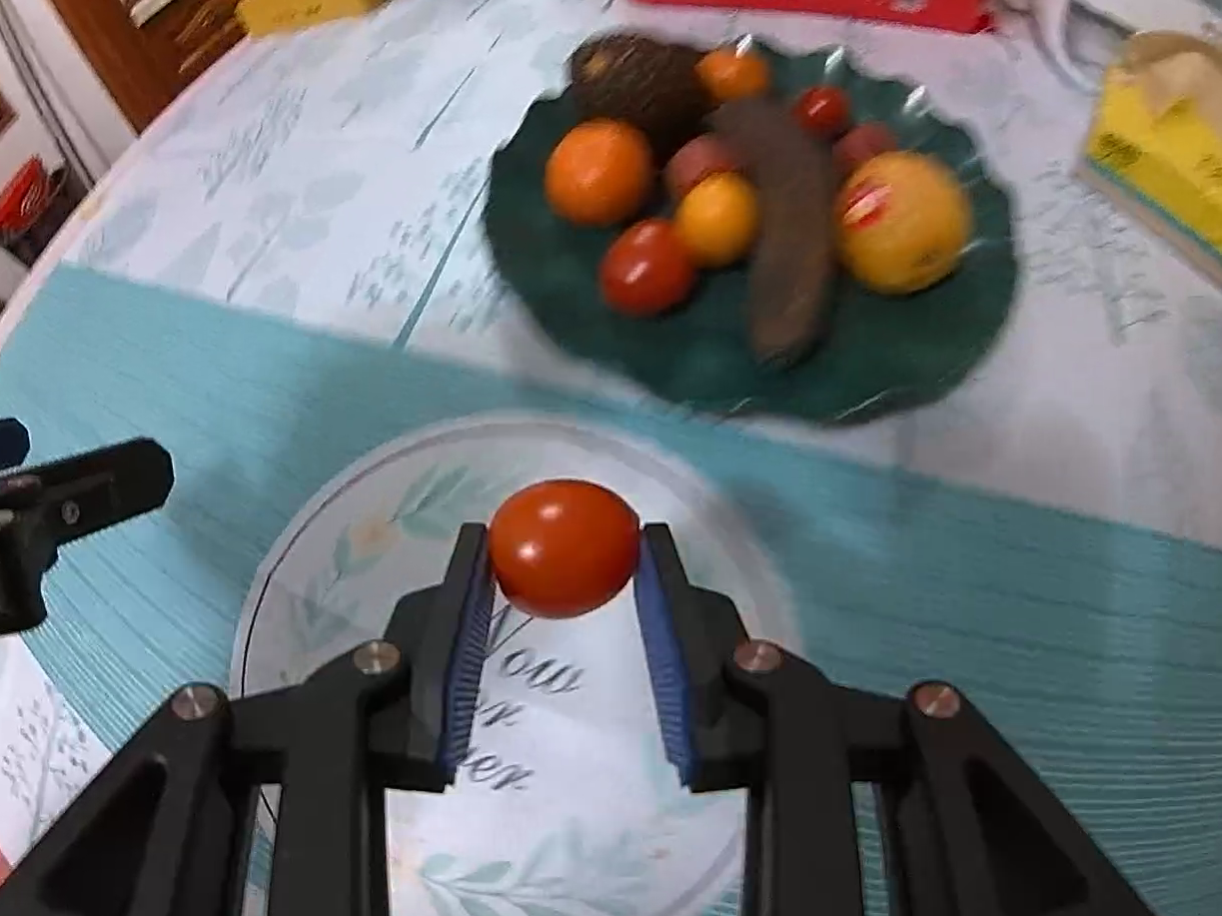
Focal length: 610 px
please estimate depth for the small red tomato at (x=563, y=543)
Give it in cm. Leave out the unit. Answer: 11.1
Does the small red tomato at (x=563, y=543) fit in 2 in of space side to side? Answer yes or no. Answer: Yes
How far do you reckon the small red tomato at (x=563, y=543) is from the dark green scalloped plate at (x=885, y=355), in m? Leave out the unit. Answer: 0.152
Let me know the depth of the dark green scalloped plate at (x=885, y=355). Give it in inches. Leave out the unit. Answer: 7.9
